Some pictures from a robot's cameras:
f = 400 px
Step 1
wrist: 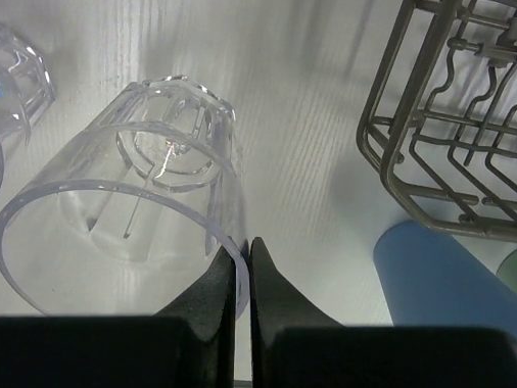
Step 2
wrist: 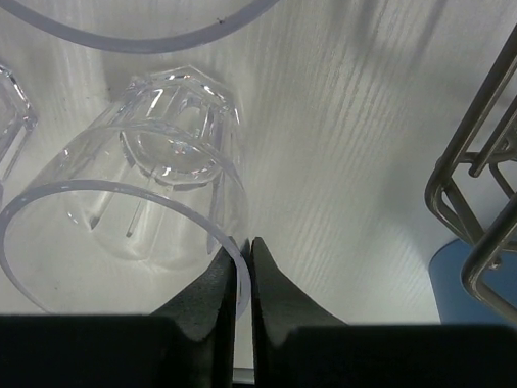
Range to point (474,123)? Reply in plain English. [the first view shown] 0.262 m or so.
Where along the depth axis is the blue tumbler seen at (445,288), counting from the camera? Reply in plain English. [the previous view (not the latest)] Estimated at 0.240 m.
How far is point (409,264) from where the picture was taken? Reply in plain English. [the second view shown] The depth is 0.273 m.
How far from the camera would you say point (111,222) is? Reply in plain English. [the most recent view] I'd estimate 0.170 m.
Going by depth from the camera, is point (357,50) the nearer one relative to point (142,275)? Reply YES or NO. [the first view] NO
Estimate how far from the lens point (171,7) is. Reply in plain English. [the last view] Looks like 0.160 m.
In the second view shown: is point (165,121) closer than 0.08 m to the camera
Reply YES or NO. NO
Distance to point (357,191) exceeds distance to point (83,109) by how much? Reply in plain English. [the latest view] It's 0.037 m farther away.
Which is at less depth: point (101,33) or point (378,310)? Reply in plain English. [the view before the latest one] point (101,33)
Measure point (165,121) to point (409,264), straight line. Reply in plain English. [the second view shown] About 0.191 m, straight-line.
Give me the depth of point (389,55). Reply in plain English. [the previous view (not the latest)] I'd estimate 0.182 m.
